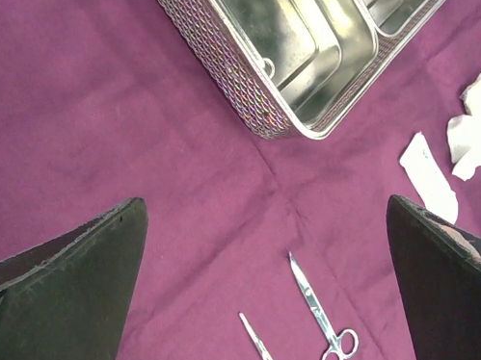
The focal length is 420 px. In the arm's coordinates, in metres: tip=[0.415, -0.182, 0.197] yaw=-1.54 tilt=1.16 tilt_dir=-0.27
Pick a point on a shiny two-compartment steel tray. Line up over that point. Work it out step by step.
Shiny two-compartment steel tray: pixel (298, 1)
Where the gripper would land: (121, 217)
Error right in the image ~ 0.159 m
Error up in the image ~ 0.217 m
Image right, in the arm's axes = (cos(yaw), sin(yaw)) = (cos(-1.54), sin(-1.54)) = (0.031, -1.000)
Image up, in the arm's axes = (-sin(yaw), cos(yaw)) = (1.000, 0.031)
Move = error right * image right + error up * image up = 0.159 * (0.031, -1.000) + 0.217 * (1.000, 0.031) = (0.222, -0.152) m
Goal = tip + move = (0.415, -0.182) + (0.222, -0.152) = (0.637, -0.334) m
Length of the move = sqrt(0.222**2 + (-0.152)**2) = 0.269 m
Lined up before the move (within 0.02 m)? 0.269 >= 0.02, so no
